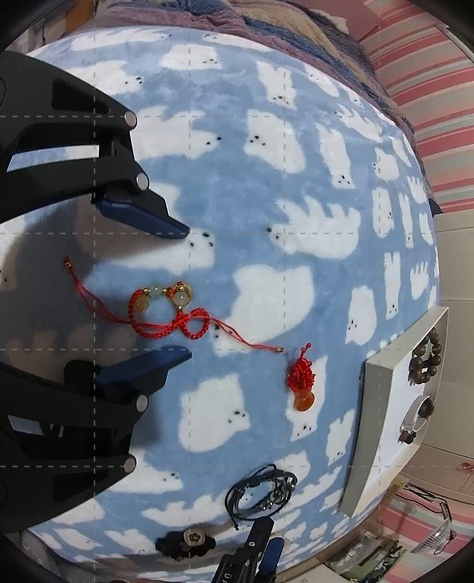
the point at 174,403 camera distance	12.0 centimetres
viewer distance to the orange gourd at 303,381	14.4 centimetres
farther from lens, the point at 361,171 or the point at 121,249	The point at 361,171
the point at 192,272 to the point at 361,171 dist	20.1 centimetres
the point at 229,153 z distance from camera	12.8 centimetres
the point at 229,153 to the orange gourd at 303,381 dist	16.2 centimetres
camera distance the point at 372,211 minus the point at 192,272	6.9 centimetres
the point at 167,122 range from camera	10.8 centimetres
